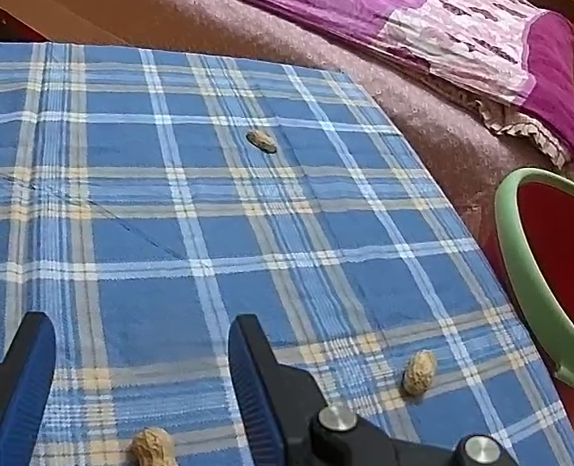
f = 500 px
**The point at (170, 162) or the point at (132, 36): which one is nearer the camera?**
point at (170, 162)

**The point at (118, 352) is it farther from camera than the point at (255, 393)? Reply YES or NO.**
YES

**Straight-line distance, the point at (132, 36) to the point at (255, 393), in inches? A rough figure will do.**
43

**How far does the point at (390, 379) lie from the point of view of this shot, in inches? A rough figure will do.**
11

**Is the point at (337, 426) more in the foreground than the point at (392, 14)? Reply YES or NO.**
YES

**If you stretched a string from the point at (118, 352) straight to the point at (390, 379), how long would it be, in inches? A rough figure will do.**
6

